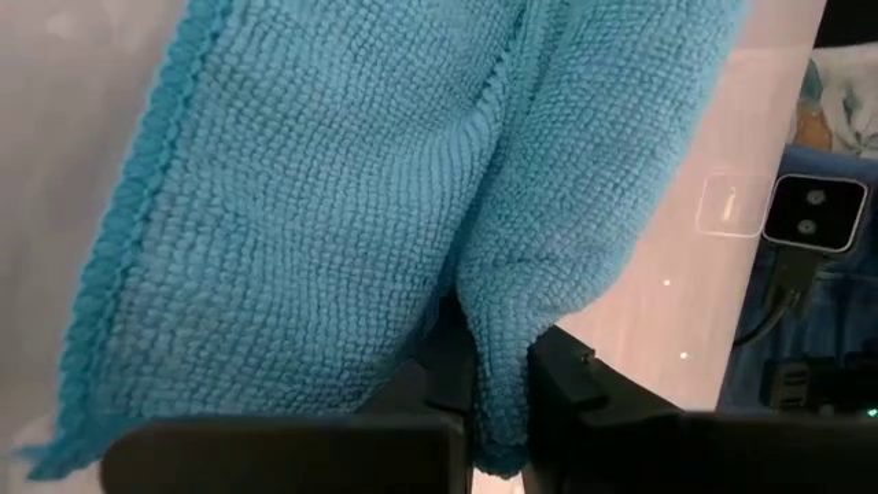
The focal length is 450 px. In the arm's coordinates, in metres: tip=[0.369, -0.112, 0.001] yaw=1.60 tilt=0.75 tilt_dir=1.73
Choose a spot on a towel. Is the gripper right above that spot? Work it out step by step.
Towel: pixel (398, 151)
Spot straight below the gripper: (454, 317)
Gap right in the image ≈ -0.019 m
Gap up in the image ≈ 0.043 m
Image right, in the arm's axes = (cos(yaw), sin(yaw)) = (cos(1.60), sin(1.60)) = (-0.029, 1.000)
Image up, in the arm's axes = (-sin(yaw), cos(yaw)) = (-1.000, -0.029)
Move = gap right × image right + gap up × image up = -0.019 × (-0.029, 1.000) + 0.043 × (-1.000, -0.029) = (-0.042, -0.020) m
Target = tip + move = (0.369, -0.112) + (-0.042, -0.020) = (0.327, -0.132) m
Length of the move = √((-0.042)² + (-0.020)²) = 0.047 m
Lined up (within 0.02 m)? 0.047 ≥ 0.02, so no
